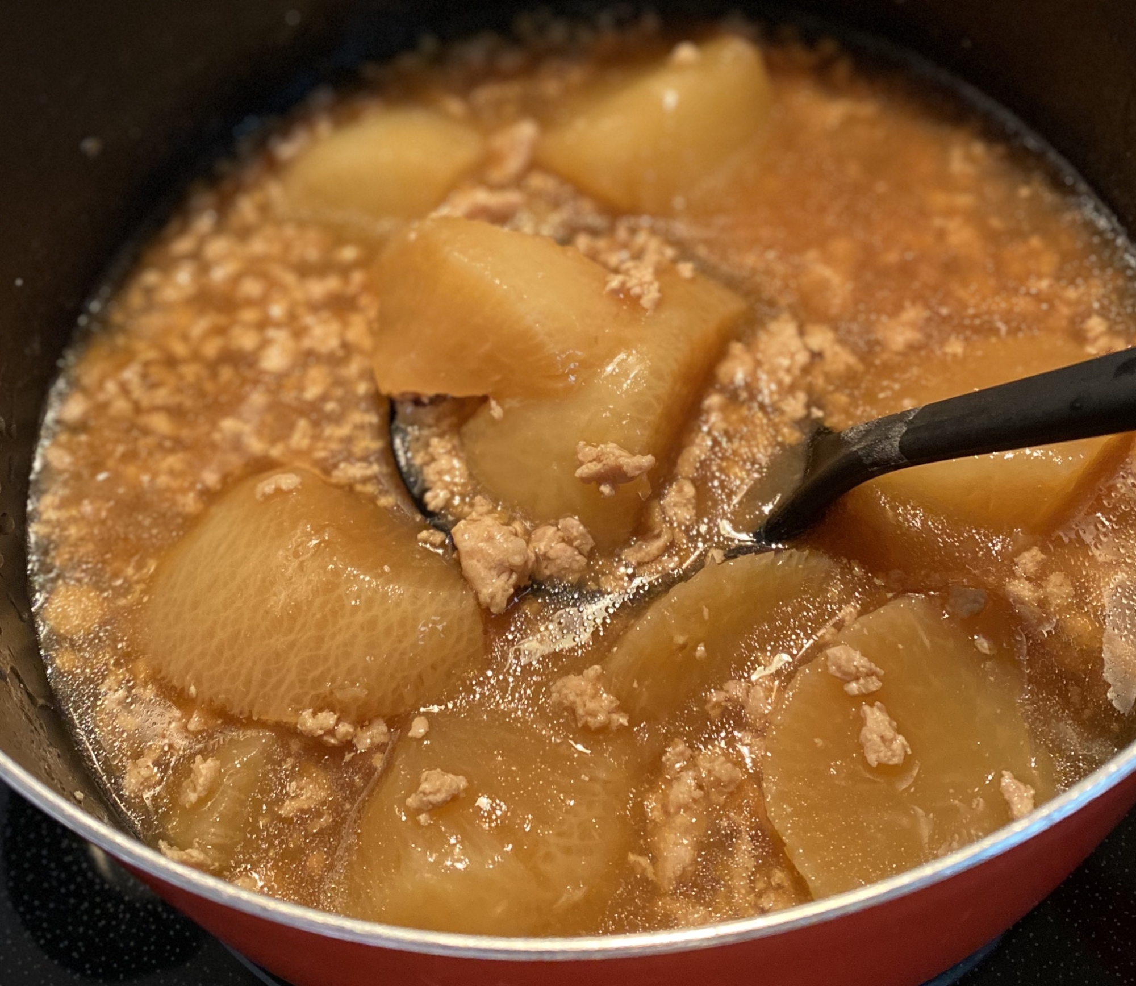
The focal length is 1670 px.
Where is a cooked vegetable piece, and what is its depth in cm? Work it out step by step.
Position in the image: (309, 606)
Endpoints: (152, 589), (479, 626)
Size in pixels = √((479 − 152)² + (626 − 589)²) = 329 px
Physical size ≈ 6.0 cm
Distance = focal length × physical size ÷ size in pixels = 1670 × 6.0 ÷ 329 = 30.5 cm
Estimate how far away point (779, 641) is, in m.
0.304
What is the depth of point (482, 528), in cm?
31.3
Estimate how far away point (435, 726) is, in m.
0.299
